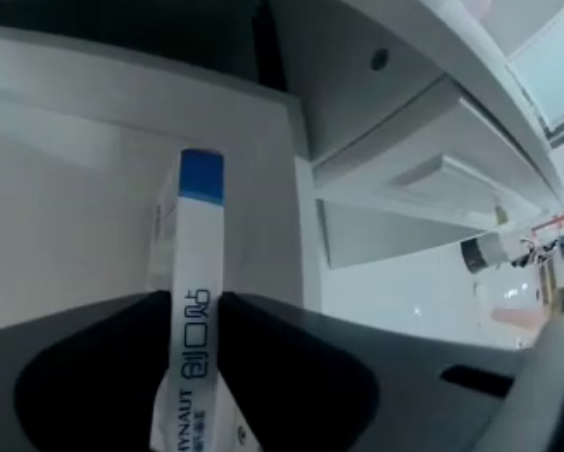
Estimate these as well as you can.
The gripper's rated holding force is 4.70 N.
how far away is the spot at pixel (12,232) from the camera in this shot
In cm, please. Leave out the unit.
12.3

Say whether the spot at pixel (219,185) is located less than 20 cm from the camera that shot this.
Yes

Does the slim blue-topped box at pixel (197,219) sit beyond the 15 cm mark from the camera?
No

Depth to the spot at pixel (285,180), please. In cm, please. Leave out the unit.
19.9

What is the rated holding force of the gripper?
4.70 N

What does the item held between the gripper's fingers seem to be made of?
Thin cardboard or paperboard

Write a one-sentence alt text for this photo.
A gripper's two dark fingers hold a slim white carton with a blue end, close to pale grey and white surfaces.

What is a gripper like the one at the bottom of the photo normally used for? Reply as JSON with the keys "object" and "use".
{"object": "gripper", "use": "grasping and moving things"}

